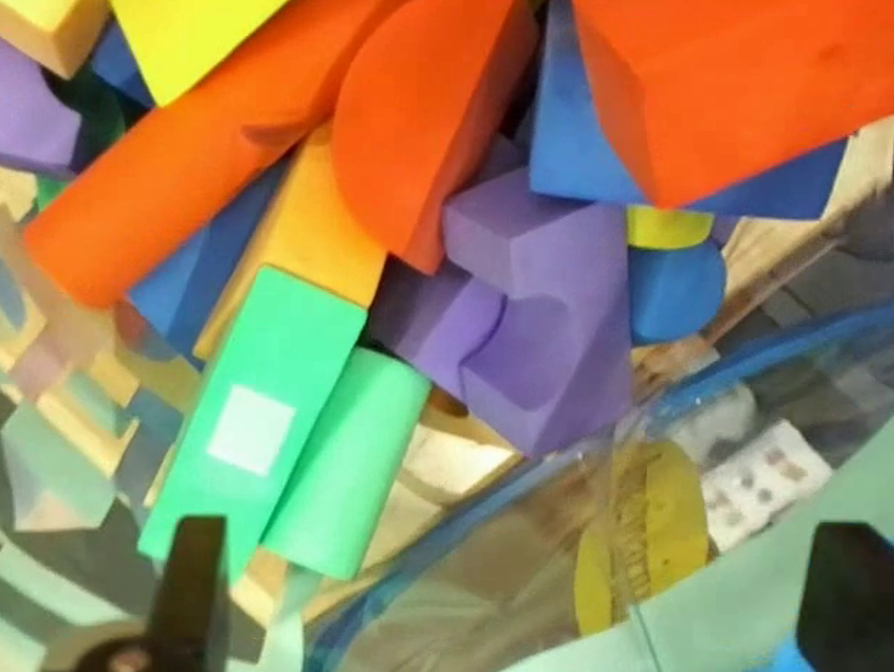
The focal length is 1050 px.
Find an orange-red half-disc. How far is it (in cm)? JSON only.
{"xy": [420, 112], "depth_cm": 30.6}
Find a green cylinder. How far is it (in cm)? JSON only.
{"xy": [355, 464], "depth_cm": 35.9}
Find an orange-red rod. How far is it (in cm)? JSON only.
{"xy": [253, 125], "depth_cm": 32.4}
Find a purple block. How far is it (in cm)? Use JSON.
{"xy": [555, 325], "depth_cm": 32.7}
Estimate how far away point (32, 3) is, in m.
0.309
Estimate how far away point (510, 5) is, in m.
0.291
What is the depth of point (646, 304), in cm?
32.0
